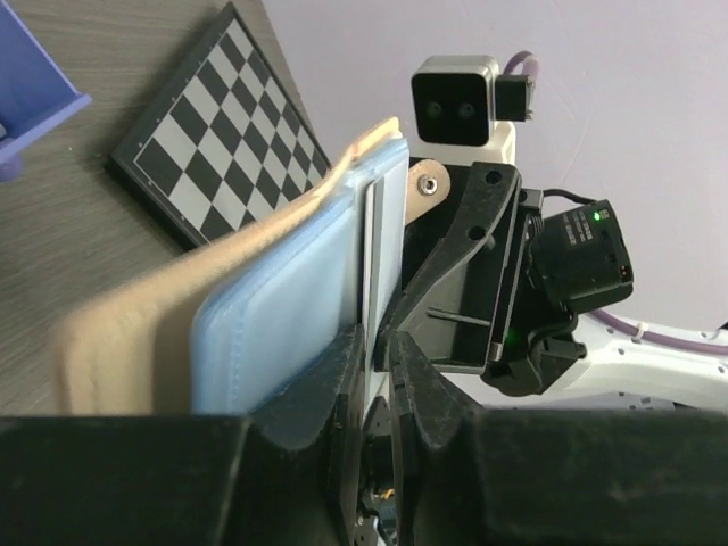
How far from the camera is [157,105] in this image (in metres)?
0.396

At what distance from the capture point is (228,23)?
53.5 centimetres

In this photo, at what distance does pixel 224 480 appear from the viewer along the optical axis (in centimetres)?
3.4

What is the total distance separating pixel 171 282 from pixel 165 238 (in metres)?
0.325

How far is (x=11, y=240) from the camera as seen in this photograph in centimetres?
28.2

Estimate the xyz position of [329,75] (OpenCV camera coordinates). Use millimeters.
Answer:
(-50, -291, 725)

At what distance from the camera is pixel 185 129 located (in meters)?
0.419

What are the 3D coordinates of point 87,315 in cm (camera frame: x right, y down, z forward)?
(-4.5, 0.7, 8.2)

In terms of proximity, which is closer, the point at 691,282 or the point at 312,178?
the point at 312,178

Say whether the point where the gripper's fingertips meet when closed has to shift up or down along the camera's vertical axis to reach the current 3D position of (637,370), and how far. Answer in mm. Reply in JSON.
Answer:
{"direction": "down", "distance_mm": 56}

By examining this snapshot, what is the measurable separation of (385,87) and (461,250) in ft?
1.859

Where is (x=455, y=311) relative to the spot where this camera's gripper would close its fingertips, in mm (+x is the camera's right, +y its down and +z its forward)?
(40, -1, 79)

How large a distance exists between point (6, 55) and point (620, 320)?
1.429 ft

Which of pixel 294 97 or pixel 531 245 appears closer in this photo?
pixel 531 245

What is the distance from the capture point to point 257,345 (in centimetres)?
9.7

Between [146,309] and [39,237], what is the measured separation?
0.859ft

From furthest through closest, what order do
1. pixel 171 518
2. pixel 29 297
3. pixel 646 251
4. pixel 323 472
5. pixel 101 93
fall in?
pixel 646 251 → pixel 101 93 → pixel 29 297 → pixel 323 472 → pixel 171 518

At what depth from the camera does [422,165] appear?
242mm

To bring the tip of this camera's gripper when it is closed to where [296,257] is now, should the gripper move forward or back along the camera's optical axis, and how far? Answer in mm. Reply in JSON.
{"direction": "back", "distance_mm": 40}

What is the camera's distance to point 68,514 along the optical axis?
3.1 cm

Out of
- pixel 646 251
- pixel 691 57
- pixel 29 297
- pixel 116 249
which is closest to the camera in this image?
pixel 29 297

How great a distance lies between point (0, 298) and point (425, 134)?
247mm

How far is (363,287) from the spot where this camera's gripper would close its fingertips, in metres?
0.015

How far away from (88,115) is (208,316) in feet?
1.115

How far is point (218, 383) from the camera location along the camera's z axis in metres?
0.090

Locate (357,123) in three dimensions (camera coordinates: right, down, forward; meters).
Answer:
(-0.009, -0.225, 0.740)
